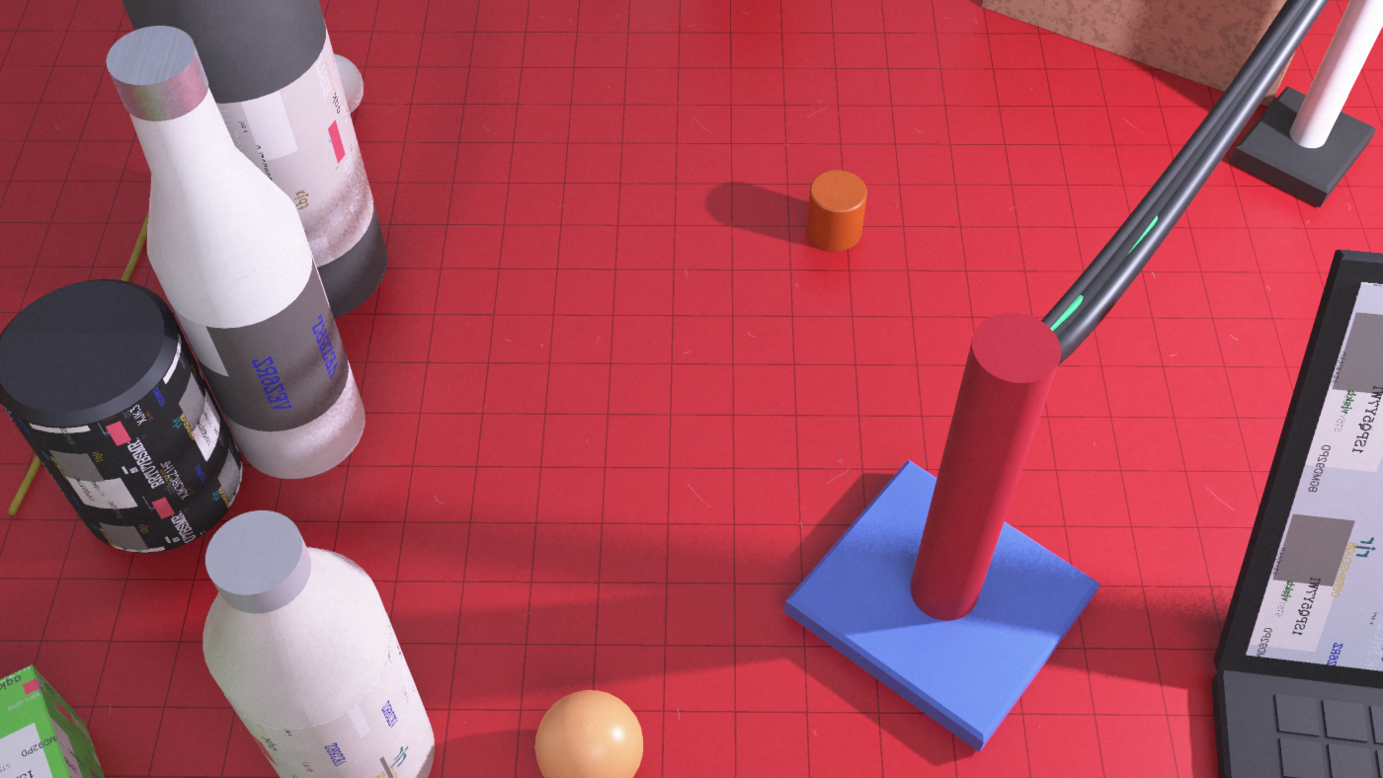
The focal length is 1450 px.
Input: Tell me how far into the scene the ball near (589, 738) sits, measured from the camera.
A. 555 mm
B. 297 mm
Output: A. 555 mm
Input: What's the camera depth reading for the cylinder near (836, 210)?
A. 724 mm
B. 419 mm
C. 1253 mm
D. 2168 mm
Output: A. 724 mm
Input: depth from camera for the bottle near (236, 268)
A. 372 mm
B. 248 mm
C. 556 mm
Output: C. 556 mm
